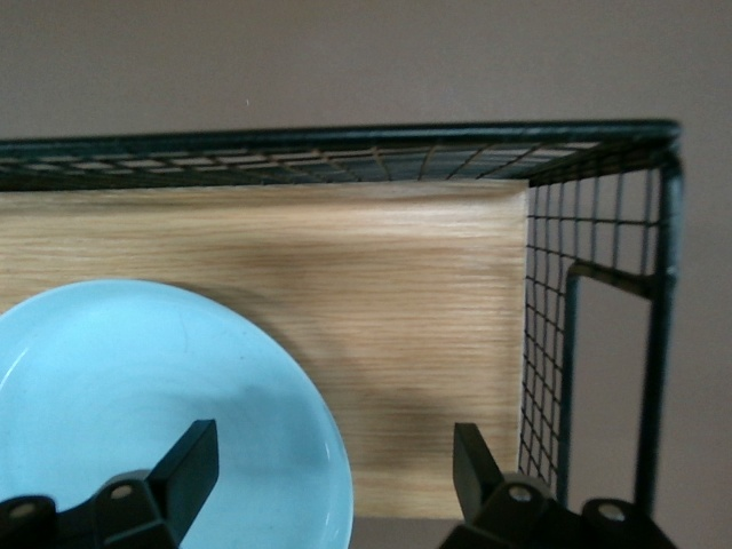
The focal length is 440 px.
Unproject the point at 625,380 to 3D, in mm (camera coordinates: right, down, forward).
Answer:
(204, 83, 349)

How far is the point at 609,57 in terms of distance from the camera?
1.029ft

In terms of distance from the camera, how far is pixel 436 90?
32.6 centimetres

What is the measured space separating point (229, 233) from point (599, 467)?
35.1 cm

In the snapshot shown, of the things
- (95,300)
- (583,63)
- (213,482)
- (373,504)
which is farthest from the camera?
(583,63)

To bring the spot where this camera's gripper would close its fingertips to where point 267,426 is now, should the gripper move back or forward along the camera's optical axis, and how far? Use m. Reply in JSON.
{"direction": "forward", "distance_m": 0.030}

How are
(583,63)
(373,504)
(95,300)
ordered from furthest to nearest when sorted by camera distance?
(583,63) > (373,504) > (95,300)

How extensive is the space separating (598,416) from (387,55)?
1.074 feet

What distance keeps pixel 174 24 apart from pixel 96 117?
3.74 inches

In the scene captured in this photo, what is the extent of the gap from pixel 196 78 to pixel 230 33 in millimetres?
42

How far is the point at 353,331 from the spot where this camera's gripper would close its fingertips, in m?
0.047

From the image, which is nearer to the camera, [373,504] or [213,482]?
[213,482]

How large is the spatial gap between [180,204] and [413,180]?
0.328 ft

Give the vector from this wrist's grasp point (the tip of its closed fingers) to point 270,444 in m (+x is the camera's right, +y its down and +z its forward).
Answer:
(-0.033, 0.015, 0.031)

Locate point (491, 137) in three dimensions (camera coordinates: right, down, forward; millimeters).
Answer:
(25, -29, 91)

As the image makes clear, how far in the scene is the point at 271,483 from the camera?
19.7cm

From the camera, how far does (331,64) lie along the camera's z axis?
1.077ft

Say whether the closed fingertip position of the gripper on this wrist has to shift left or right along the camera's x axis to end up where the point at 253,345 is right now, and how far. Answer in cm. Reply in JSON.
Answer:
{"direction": "left", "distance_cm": 3.8}

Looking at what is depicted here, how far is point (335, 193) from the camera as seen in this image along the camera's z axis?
0.185 metres

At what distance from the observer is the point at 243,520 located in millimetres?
200

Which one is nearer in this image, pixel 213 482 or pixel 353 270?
pixel 213 482

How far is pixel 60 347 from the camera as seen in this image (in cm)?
19.3

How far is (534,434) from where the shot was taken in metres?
0.184

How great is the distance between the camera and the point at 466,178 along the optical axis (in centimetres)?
18.0

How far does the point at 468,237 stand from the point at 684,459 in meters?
0.320

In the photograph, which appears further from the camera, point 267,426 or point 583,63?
point 583,63

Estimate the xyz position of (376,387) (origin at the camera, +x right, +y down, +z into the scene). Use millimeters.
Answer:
(4, 49, 197)
